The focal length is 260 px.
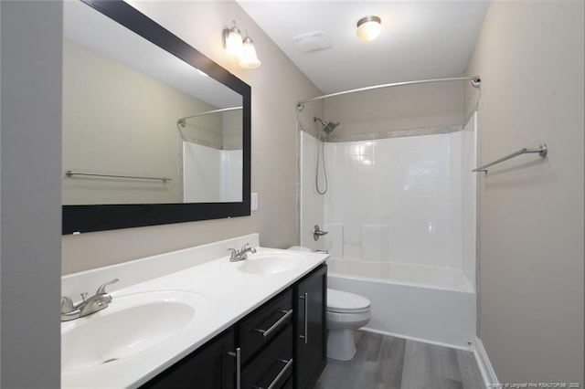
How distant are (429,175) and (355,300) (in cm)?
167

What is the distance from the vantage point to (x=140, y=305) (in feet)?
2.86

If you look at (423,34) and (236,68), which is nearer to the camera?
(236,68)

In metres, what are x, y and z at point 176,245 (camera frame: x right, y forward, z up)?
(-0.56, 1.26, -0.25)

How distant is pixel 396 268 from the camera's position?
2916 millimetres

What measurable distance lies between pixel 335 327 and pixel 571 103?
1.69 meters

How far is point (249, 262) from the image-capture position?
4.95ft

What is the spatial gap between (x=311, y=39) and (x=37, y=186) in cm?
211

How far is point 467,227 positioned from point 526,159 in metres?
1.49

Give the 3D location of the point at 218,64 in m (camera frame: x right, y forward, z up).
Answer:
(-0.43, 1.54, 0.77)

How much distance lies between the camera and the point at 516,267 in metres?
1.21

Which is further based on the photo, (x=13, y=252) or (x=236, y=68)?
(x=236, y=68)

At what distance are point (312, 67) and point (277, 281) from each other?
6.95 feet

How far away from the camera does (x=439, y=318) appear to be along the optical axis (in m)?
2.05

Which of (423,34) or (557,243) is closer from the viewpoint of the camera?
(557,243)

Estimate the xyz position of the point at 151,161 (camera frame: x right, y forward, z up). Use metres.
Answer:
(-0.62, 1.15, 0.15)

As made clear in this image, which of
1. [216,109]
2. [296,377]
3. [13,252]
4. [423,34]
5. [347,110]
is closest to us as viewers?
[13,252]

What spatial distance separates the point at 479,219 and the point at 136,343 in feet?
7.15

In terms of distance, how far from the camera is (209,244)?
1443mm

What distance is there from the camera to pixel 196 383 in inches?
27.0

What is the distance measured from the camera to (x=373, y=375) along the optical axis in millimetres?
1705

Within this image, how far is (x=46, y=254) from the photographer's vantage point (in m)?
0.35

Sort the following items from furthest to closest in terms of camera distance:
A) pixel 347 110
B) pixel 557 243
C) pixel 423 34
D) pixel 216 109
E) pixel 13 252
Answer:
pixel 347 110
pixel 423 34
pixel 216 109
pixel 557 243
pixel 13 252
